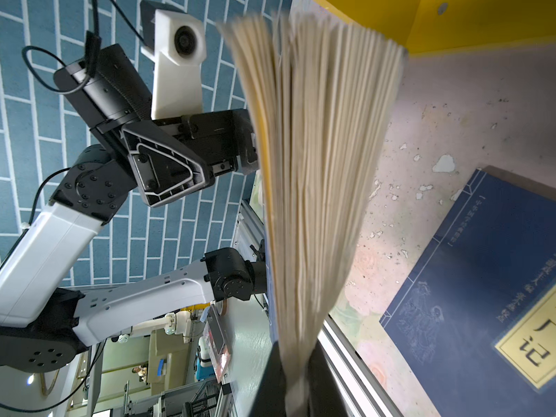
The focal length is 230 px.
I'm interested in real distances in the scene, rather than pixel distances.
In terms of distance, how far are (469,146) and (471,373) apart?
0.615 feet

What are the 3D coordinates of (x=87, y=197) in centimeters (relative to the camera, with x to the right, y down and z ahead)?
(-19.9, -1.0, 26.3)

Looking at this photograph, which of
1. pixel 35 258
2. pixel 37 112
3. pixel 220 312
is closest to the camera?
pixel 35 258

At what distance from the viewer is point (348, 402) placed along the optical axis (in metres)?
0.32

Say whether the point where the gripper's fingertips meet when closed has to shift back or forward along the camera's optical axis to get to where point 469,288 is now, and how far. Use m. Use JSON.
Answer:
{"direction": "forward", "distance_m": 0.099}

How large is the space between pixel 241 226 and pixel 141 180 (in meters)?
0.56

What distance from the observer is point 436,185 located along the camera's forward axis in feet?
0.77

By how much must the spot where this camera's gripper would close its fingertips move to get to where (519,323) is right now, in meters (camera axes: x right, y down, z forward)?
(0.174, 0.025, 0.067)

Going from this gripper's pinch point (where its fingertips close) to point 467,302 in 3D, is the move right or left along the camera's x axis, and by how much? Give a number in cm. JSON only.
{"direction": "right", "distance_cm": 16.0}

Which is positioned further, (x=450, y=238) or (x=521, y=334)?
(x=450, y=238)

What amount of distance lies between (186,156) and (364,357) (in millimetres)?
306

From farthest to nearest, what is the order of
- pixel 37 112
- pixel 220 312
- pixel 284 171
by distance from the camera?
1. pixel 220 312
2. pixel 37 112
3. pixel 284 171

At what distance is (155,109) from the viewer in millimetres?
218

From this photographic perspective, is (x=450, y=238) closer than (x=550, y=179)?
No

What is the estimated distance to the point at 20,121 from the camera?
50.2cm

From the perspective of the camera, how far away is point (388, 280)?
274 millimetres

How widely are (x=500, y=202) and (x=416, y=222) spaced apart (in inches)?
3.08

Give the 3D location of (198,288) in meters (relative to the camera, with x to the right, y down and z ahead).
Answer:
(-0.129, 0.124, 0.394)

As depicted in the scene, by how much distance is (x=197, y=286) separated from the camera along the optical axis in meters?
0.39

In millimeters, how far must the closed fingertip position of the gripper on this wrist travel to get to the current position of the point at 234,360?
749

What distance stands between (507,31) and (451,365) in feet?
0.90

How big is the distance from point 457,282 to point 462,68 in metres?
0.19

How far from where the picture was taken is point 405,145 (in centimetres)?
27.0

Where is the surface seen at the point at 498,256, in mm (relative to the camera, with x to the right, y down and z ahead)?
(178, 36, 176)

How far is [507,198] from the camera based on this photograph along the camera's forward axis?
17.6 cm

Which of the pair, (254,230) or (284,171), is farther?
(254,230)

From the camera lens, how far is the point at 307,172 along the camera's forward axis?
0.06 meters
